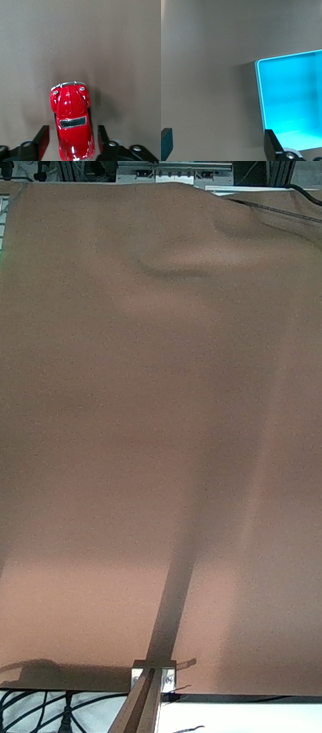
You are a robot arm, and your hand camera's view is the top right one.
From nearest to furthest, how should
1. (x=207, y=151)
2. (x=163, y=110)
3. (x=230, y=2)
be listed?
(x=230, y=2)
(x=163, y=110)
(x=207, y=151)

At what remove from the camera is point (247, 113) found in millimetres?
571

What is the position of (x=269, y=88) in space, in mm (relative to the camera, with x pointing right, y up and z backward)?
(100, -27, -570)

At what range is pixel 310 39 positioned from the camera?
552 mm

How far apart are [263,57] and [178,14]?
0.319 meters

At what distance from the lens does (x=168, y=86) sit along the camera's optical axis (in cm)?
52.9

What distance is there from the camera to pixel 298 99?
1.925 ft

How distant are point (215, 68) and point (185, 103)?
6.44 inches

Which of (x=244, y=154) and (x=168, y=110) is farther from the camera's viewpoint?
(x=244, y=154)

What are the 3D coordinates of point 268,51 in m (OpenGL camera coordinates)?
(0.091, 0.099, -0.544)

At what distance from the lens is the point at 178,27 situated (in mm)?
502

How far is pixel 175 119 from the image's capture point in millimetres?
549

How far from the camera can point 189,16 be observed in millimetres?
500

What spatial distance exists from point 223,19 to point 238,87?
0.237 meters

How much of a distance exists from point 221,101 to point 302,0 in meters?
0.440

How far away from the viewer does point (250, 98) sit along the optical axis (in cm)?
56.4

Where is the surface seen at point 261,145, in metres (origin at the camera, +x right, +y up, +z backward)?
(0.072, -0.238, -0.591)

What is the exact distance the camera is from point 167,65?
518 millimetres

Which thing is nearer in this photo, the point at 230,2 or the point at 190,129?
the point at 230,2

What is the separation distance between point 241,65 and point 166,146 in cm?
42.8

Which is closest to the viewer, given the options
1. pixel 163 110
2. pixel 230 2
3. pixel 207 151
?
pixel 230 2

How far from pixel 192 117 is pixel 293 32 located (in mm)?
463

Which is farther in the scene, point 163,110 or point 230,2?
point 163,110
